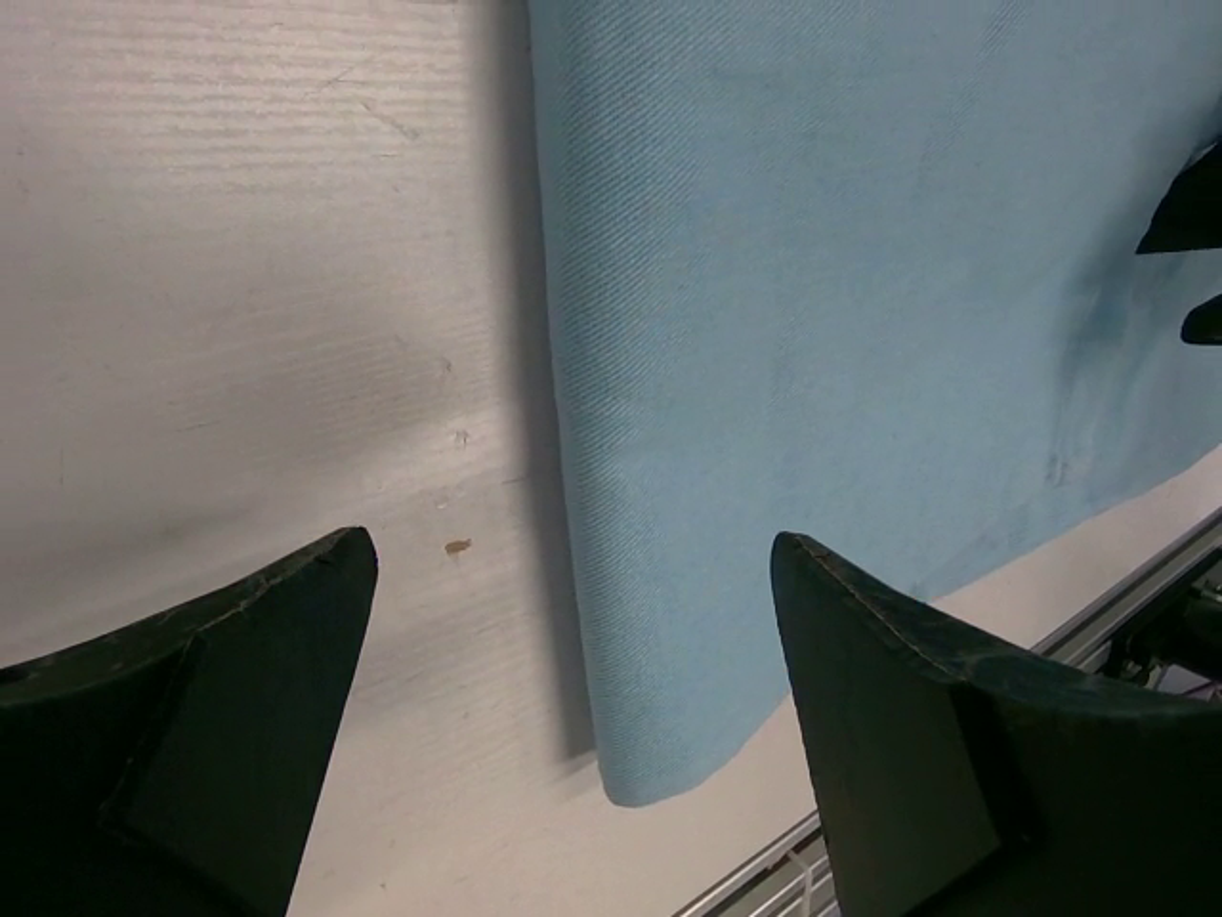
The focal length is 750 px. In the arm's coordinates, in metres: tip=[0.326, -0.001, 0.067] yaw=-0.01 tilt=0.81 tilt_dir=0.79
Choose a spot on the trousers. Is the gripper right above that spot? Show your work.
Trousers: at (841, 287)
Spot straight below the gripper: (457, 477)
Gap right in the picture ≈ 0.126 m
Gap up in the picture ≈ 0.040 m
Picture right, in the arm's axes = (cos(yaw), sin(yaw)) = (cos(-0.01), sin(-0.01)) = (1.000, -0.010)
Picture up, in the arm's axes = (-sin(yaw), cos(yaw)) = (0.010, 1.000)
Move = gap right * picture right + gap up * picture up = 0.126 * (1.000, -0.010) + 0.040 * (0.010, 1.000) = (0.126, 0.039) m
Goal = tip + move = (0.326, -0.001) + (0.126, 0.039) = (0.452, 0.038) m
Length of the move = sqrt(0.126^2 + 0.039^2) = 0.132 m
Lined up (within 0.02 m)? 0.132 >= 0.02, so no
